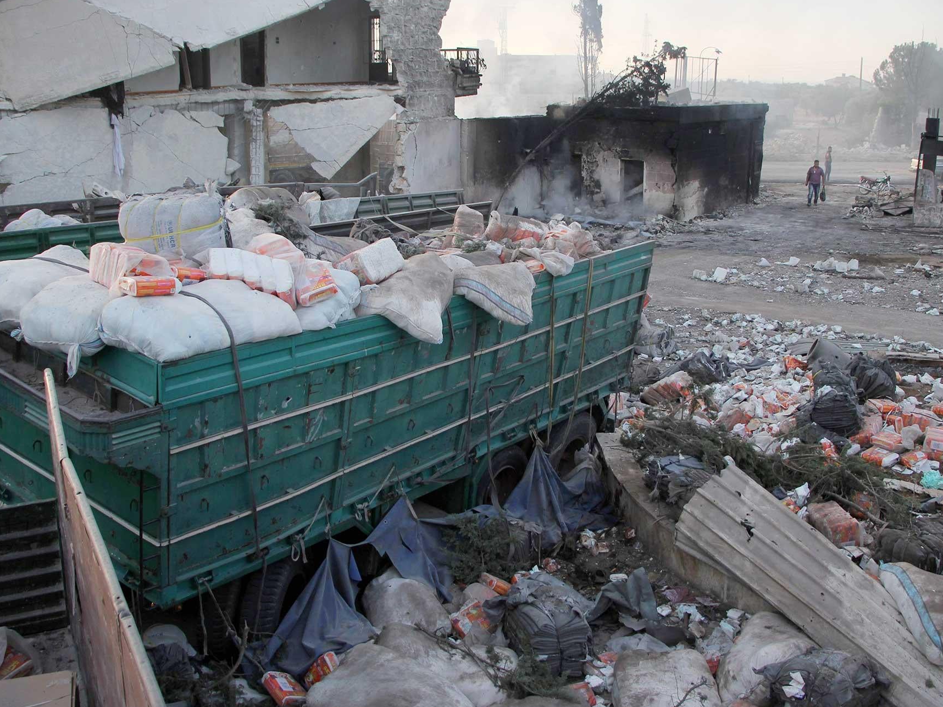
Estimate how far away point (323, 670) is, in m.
4.227
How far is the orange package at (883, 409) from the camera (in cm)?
760.5
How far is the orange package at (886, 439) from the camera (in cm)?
694.7
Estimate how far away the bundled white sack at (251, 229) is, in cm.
528.1
